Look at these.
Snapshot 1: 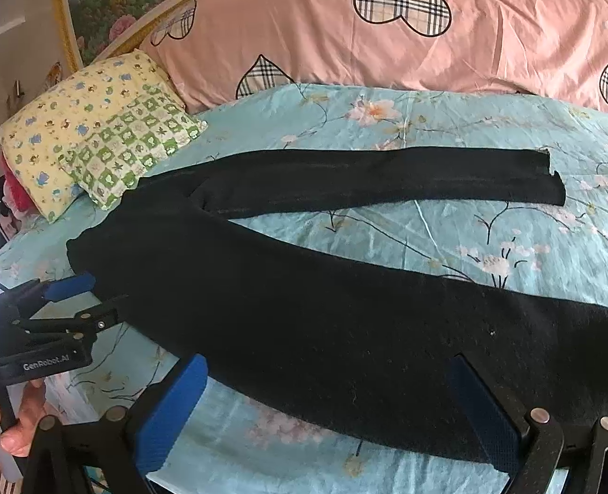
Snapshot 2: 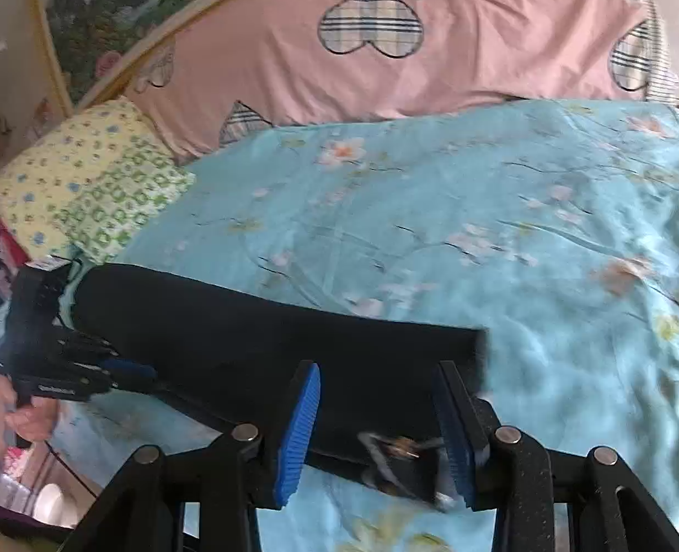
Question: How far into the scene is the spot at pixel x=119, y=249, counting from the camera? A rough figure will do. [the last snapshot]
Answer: 667 mm

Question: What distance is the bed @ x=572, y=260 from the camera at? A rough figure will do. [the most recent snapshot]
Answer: 227 mm

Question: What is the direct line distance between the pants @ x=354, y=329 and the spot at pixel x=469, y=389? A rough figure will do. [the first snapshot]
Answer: 90 mm

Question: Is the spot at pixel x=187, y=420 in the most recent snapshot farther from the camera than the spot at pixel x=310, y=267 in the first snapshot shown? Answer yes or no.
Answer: yes

